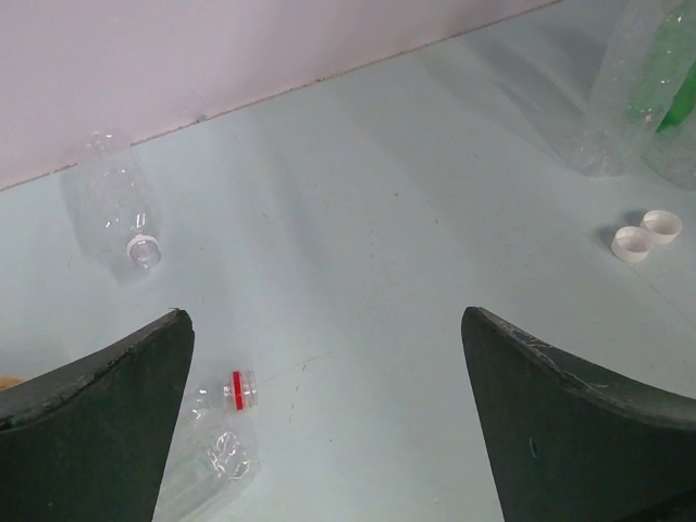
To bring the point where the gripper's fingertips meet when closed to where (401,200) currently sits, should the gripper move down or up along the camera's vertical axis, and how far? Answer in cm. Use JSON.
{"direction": "up", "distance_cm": 8.2}

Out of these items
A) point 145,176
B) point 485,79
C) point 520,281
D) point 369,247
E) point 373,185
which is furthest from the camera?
point 485,79

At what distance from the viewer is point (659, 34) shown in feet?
1.22

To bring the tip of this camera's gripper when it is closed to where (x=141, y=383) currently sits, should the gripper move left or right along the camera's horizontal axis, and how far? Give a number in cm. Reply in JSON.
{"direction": "left", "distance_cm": 4.1}

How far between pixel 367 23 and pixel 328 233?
0.34 meters

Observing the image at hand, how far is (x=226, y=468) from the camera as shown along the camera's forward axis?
35.3cm

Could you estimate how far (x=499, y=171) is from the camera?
0.51m

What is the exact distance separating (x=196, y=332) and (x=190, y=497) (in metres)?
0.14

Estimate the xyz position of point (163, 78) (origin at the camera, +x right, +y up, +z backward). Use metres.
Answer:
(-0.236, 0.233, -0.588)

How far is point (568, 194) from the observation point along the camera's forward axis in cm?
47.9

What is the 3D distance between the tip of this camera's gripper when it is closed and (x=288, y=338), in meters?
0.27

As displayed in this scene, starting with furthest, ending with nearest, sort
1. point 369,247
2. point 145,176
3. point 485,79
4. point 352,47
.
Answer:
1. point 352,47
2. point 485,79
3. point 145,176
4. point 369,247

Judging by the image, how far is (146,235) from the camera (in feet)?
1.56

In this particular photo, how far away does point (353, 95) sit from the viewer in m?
0.62

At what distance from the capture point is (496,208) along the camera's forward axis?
0.48 meters

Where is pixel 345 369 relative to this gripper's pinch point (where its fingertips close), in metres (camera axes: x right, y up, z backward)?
(0.006, -0.072, -0.242)

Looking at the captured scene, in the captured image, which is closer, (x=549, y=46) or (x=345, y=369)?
(x=345, y=369)

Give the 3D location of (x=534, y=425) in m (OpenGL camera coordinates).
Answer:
(0.038, -0.034, -0.096)

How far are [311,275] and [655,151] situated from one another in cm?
38.4

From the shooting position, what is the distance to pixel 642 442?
0.06 meters

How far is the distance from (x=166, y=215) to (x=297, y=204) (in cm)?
15.1

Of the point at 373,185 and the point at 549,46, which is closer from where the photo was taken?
the point at 373,185

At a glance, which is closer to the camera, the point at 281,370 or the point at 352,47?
the point at 281,370

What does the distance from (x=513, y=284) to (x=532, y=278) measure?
0.69 inches

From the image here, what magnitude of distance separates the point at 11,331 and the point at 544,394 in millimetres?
521

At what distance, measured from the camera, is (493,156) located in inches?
20.65

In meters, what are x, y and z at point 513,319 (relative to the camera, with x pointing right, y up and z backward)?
(0.141, -0.050, -0.403)
